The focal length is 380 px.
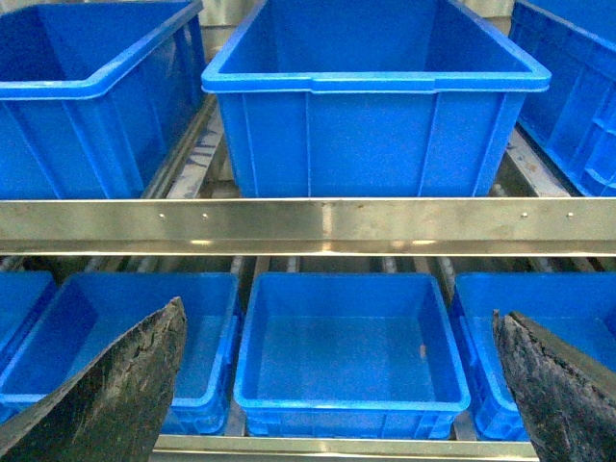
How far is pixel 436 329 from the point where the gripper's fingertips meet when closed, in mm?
799

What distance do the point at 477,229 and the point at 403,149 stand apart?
0.122 m

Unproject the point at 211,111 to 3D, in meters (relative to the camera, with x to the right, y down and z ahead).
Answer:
(-0.194, -0.245, 0.758)

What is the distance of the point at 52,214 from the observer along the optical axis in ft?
1.373

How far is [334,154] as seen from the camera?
44.3cm

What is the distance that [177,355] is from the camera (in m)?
0.096

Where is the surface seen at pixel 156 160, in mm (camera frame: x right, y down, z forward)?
(-232, -113, 579)

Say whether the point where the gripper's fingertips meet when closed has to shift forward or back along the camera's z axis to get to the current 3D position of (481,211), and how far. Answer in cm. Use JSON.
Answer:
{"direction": "forward", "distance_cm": 30.9}

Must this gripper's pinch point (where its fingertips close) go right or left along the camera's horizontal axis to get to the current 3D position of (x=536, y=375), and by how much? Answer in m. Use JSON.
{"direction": "right", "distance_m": 0.042}

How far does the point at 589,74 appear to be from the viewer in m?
0.506

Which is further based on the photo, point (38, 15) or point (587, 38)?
point (38, 15)

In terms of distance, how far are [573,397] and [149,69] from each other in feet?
2.036

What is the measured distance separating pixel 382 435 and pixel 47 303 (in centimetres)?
78.3

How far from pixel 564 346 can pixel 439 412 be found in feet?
2.261

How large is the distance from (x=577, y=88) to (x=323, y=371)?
26.94 inches

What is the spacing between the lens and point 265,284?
0.870m

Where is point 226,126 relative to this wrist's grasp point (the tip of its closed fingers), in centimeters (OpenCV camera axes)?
(-10.1, -14.4, 33.0)

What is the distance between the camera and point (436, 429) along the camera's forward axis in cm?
71.9

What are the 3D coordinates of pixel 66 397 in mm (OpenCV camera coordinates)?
(-43, 29, 67)

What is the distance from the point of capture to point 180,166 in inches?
22.94

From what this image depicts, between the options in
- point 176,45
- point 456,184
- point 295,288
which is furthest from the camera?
point 295,288

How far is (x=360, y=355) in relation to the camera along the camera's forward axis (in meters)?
0.860

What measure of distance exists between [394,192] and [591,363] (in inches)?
16.11

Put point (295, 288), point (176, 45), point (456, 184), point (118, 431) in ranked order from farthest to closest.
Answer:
point (295, 288) > point (176, 45) > point (456, 184) > point (118, 431)

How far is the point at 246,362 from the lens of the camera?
0.755 meters

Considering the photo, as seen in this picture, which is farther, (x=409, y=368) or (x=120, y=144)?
(x=409, y=368)

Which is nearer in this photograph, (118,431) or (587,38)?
(118,431)
